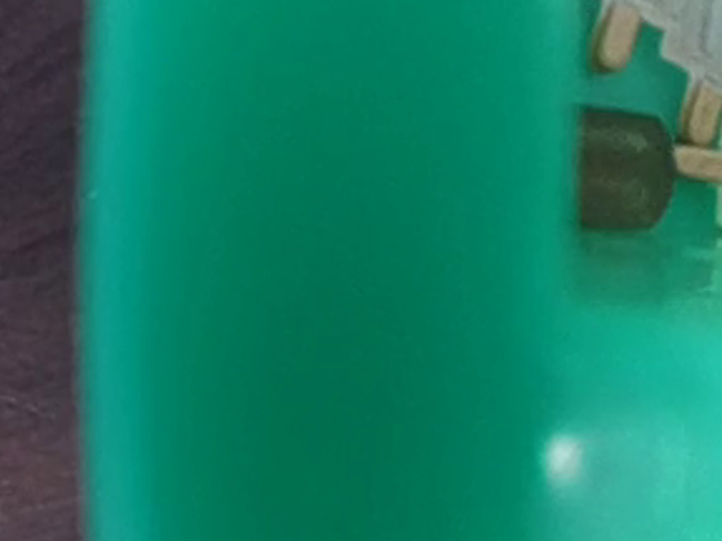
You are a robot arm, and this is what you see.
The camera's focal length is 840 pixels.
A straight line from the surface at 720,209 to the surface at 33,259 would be 13.7 centimetres long.
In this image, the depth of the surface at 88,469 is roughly 17.6 centimetres.
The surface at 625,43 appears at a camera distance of 10.4 centimetres.
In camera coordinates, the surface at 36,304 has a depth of 17.5 centimetres.
